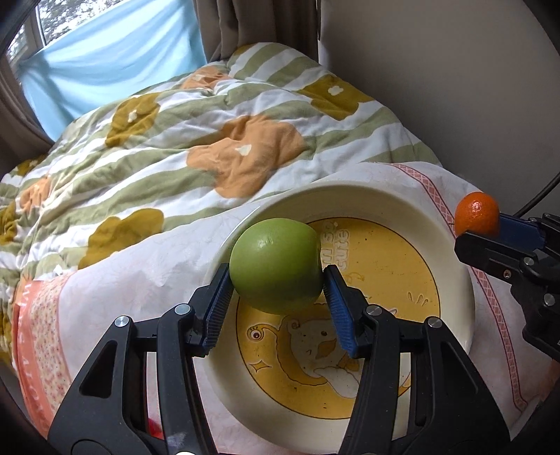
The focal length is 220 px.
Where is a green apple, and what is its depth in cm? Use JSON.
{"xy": [275, 261], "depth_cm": 9.2}
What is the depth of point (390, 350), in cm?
5.2
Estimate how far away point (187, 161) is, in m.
0.472
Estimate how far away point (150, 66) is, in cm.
82.5
